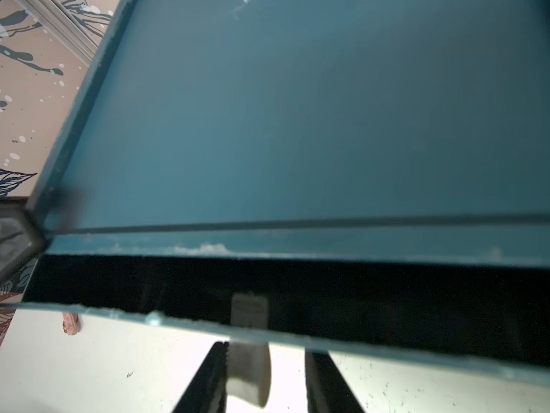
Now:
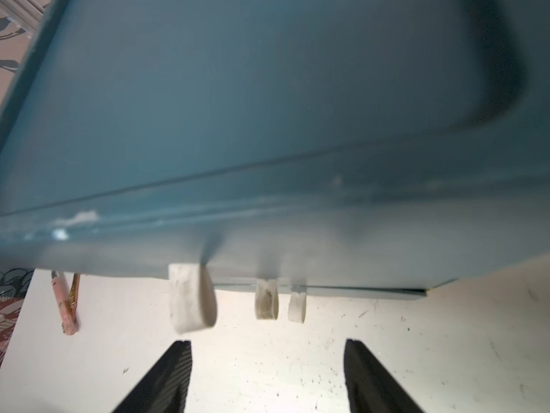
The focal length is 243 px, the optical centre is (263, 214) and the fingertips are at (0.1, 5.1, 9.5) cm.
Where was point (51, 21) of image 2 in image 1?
[114, 37]
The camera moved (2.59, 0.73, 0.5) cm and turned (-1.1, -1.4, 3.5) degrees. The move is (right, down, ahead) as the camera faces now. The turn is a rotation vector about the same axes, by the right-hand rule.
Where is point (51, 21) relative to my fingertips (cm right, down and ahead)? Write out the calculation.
In image 1: (114, 37)
Lens distortion: small
Without the rotation = (114, 37) rotated by (1.1, 1.4, -3.5) degrees = (109, 42)
Disparity in x = 109 - 51 = 58 px
Pixels from centre = 109 - 263 = -154 px
Depth = (focal length · move right - pixels from centre · move ahead) / disparity = (243 · 2.59 - (-154) · 0.5) / 58 = (629.37 - (-77)) / 58 = 706.37 / 58 = 12.2 cm
Right of the camera ≈ -10.7 cm
Down from the camera ≈ -9.0 cm
From the fingertips = (right, down, depth) - fingertips = (-10.7, -9.0, 12.2) - (0.1, 5.1, 9.5) = (-10.8, -14.1, 2.7) cm
Is that point where the fingertips would close? no
